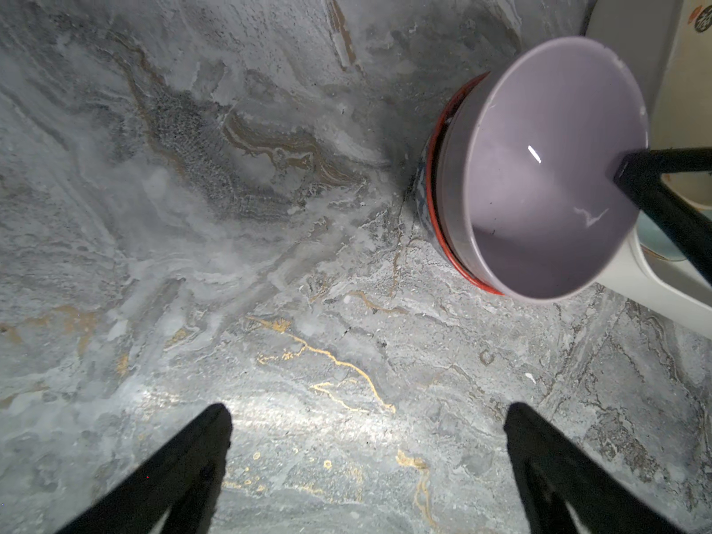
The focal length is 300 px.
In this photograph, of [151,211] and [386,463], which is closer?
[151,211]

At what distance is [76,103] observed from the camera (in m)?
0.153

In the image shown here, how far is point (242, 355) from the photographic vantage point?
0.607 ft

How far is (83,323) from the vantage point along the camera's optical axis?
16.2 centimetres

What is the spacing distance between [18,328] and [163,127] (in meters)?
0.115

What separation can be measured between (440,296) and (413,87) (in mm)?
140

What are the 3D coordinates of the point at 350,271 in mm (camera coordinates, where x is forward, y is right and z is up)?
(199, -3, -2)

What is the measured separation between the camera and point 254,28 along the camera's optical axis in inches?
6.74

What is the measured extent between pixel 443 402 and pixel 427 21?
0.259 meters

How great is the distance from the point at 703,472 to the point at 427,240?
17.18 inches

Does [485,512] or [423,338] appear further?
[485,512]

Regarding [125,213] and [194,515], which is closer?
[194,515]

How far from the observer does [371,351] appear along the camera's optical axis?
0.683 feet

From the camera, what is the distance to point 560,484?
71 millimetres

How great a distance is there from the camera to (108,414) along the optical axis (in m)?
0.169

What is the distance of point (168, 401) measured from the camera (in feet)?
0.578

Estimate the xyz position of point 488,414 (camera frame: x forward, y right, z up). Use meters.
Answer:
(0.241, 0.107, -0.110)

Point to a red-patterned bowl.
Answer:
[427, 185]
